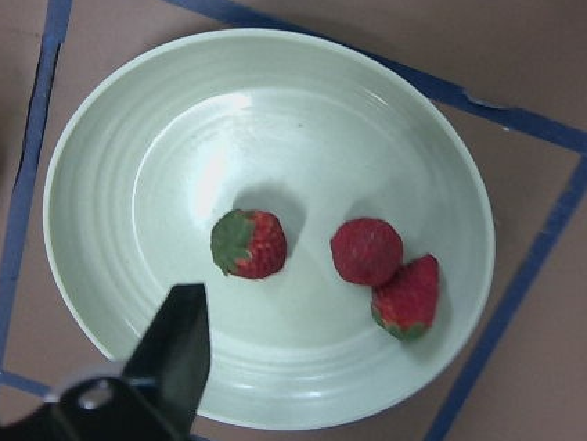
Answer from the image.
For a straight-on approach to the plate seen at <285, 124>, shift the end effector 4.3 centimeters left and 2.0 centimeters up.
Relative to the end effector, the strawberry seen at <249, 248> falls on the left.
